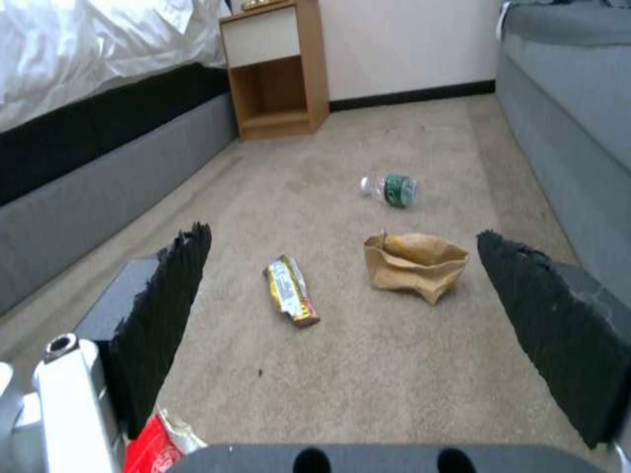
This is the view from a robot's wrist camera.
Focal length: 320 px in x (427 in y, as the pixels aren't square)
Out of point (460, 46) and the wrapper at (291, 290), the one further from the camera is point (460, 46).
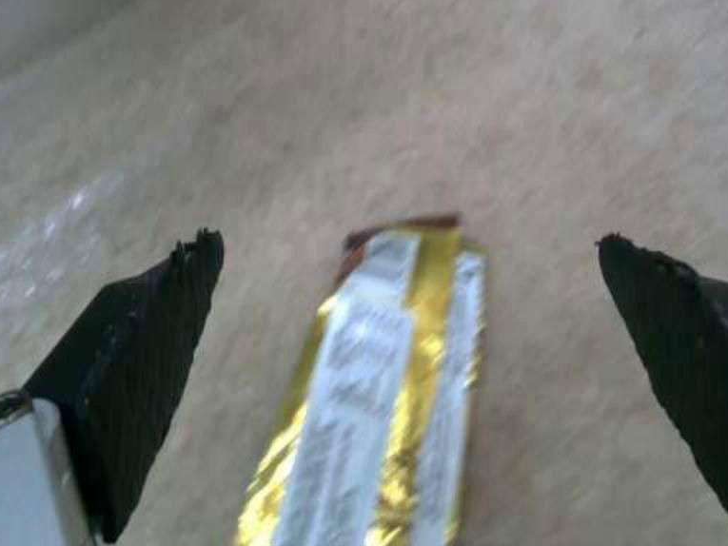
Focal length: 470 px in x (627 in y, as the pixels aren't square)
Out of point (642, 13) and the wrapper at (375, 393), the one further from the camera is point (642, 13).
